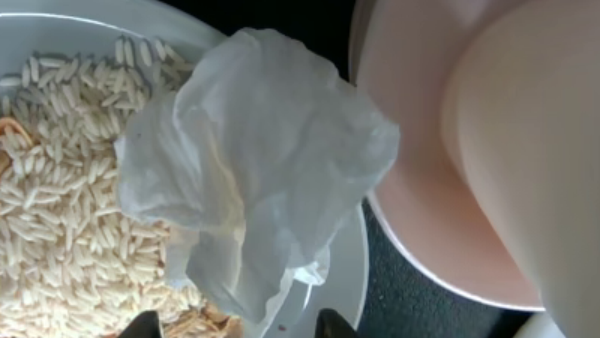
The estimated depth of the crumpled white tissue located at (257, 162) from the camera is 9.1 centimetres.
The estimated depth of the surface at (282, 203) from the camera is 8.9 centimetres.
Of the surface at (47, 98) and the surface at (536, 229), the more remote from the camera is the surface at (47, 98).
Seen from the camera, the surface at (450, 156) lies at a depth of 15.2 centimetres.
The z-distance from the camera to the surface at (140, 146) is 11.3 centimetres.
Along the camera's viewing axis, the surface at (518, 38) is 12.4 centimetres out.
